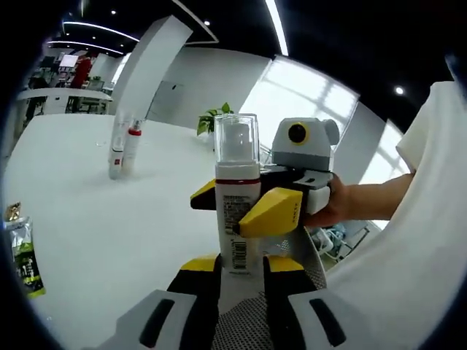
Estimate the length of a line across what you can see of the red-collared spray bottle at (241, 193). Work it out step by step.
Actual size ~ 2.7 cm
Opposite edges: (215, 195), (260, 193)
Apparent size = sqrt((260 - 215)**2 + (195 - 193)**2) = 45 px
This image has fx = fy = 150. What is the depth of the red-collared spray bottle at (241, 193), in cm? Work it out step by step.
Depth = focal length * actual size / apparent size = 150 * 2.7 / 45 = 9.0 cm
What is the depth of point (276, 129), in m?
2.422
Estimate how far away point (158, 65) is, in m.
1.876
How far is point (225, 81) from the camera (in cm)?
247.8
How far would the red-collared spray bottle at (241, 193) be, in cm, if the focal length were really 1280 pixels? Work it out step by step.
Depth = focal length * actual size / apparent size = 1280 * 2.7 / 45 = 76.8 cm
